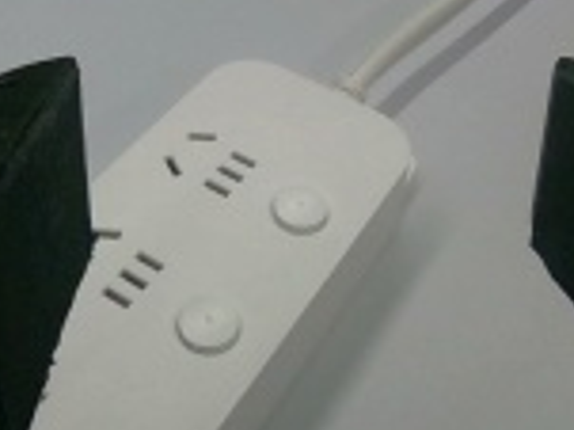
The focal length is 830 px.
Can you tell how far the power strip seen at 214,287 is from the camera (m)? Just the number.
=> 0.20
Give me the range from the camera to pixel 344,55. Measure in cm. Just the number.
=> 31
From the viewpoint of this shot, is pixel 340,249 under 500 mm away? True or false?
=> True
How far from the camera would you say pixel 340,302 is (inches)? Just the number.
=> 9
